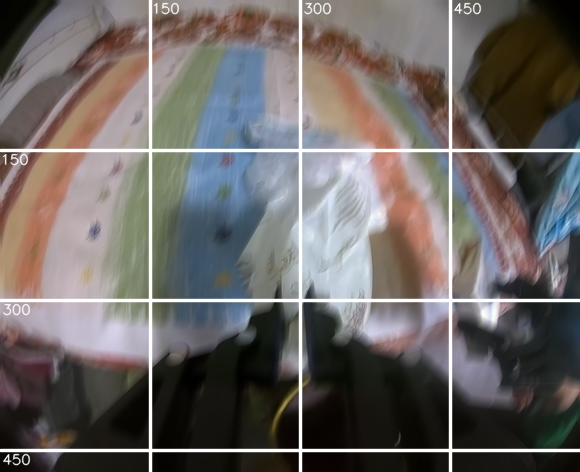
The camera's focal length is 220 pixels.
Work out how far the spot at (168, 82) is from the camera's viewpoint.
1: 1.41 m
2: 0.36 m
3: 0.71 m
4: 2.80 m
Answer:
2
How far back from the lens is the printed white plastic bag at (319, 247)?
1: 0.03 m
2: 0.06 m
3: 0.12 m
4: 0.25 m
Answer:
3
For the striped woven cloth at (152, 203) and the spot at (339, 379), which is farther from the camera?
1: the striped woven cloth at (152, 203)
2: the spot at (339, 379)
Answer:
1
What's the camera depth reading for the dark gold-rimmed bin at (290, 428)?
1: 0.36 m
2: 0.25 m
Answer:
1
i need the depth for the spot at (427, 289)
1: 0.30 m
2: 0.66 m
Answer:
1
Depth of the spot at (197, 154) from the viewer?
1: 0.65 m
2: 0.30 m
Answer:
2
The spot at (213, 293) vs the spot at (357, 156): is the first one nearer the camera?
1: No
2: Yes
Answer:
2
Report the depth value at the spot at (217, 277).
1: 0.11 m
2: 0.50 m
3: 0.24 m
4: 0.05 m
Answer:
3
